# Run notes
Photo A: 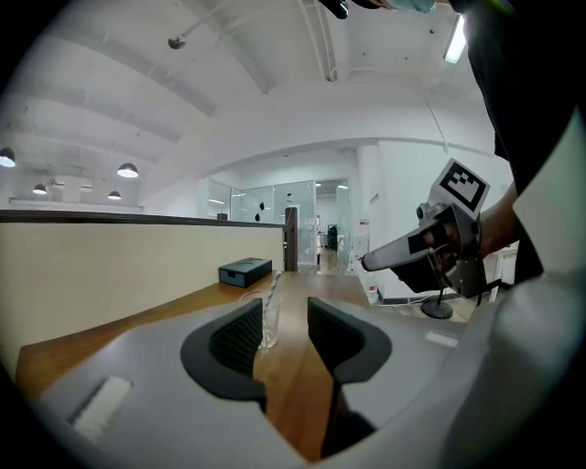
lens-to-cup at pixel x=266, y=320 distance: 22 centimeters
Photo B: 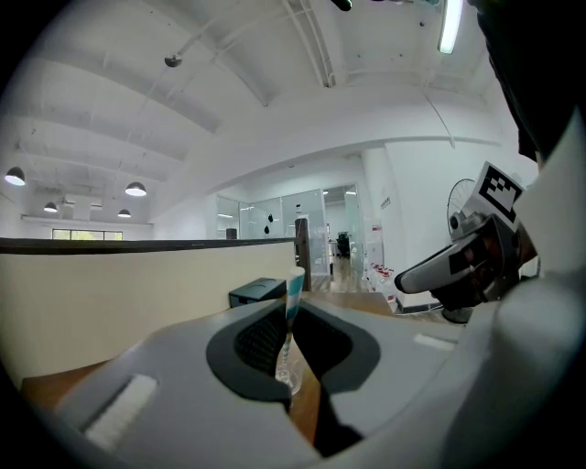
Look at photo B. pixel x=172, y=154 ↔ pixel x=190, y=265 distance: 402 centimeters
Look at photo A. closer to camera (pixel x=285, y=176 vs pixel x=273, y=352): Pixel x=273, y=352
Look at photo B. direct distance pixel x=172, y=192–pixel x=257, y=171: 308 centimeters
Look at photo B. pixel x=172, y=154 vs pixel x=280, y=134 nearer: Pixel x=280, y=134
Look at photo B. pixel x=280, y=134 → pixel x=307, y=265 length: 203 centimeters
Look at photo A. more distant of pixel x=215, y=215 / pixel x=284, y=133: Pixel x=215, y=215
